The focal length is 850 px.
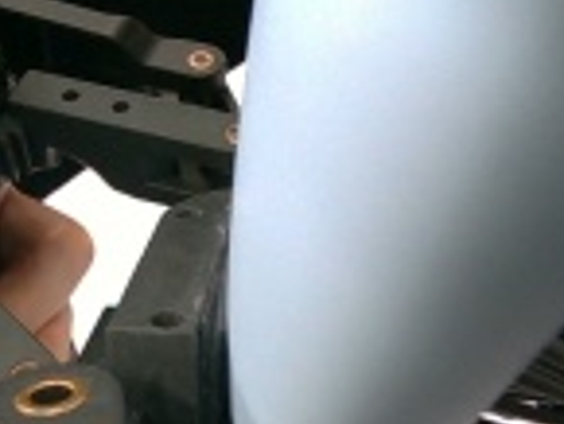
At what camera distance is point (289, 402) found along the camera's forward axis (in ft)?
0.229

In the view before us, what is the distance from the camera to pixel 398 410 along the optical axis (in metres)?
0.065

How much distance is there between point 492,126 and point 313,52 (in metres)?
0.012

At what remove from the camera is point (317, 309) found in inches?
2.42

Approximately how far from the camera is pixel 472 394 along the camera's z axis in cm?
6.4

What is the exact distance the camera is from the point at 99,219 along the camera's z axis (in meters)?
0.433

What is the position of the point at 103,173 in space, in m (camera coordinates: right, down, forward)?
(-0.037, -0.008, 0.177)

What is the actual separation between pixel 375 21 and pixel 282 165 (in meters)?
0.014

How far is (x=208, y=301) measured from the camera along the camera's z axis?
0.276 ft

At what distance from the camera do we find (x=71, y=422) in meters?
0.069

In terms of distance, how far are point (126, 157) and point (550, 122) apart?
5.29 inches

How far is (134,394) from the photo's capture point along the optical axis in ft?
0.257

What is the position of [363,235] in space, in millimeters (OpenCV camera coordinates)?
(5, 2, 55)

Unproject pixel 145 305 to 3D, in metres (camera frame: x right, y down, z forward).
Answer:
(-0.013, 0.009, 0.082)

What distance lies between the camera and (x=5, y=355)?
128 mm

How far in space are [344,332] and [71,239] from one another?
15.4 centimetres

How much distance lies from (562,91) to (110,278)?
0.356m
